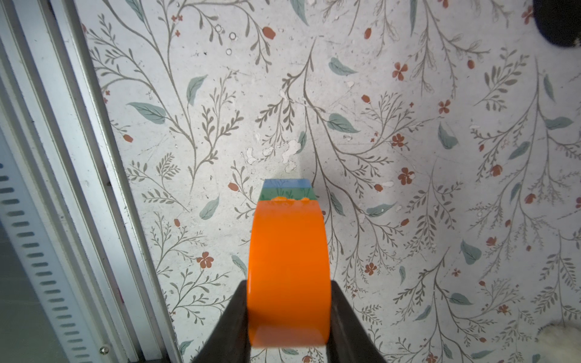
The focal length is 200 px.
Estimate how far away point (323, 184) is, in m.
0.21
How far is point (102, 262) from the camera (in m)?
0.22
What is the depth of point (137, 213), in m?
0.21
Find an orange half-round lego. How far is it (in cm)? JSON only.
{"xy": [289, 274], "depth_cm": 7.7}
